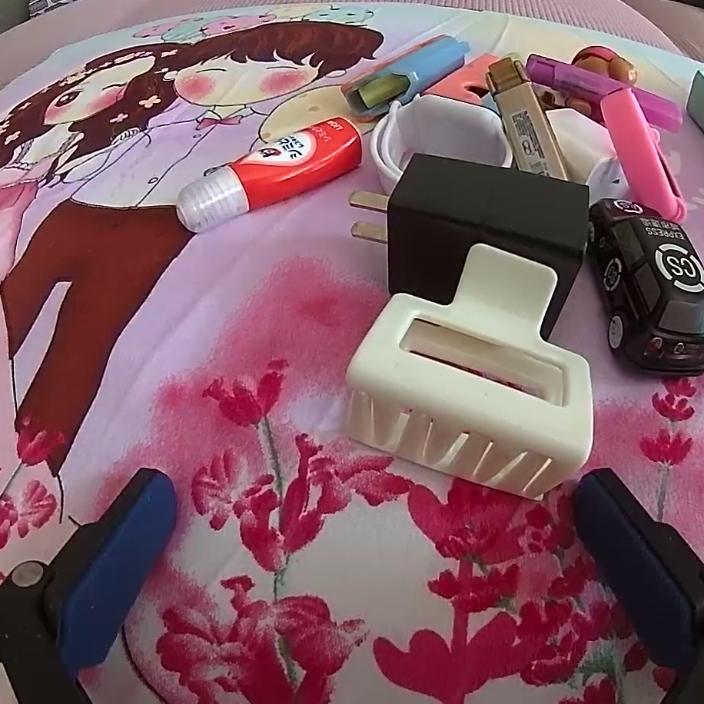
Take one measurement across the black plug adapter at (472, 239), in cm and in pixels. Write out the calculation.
Actual size: about 5.0 cm
Endpoints: (386, 219), (581, 265)
Apparent size = sqrt((581 - 386)^2 + (265 - 219)^2) = 200 px
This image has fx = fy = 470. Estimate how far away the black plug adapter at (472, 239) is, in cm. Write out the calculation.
Distance from the camera = focal length * actual size / apparent size = 470 * 5.0 / 200 = 11.8 cm
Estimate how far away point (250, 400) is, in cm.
12.0
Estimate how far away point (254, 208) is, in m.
0.166
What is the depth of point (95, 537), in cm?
7.4
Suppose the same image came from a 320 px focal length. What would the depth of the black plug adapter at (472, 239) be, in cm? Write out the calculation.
Distance from the camera = focal length * actual size / apparent size = 320 * 5.0 / 200 = 8.0 cm
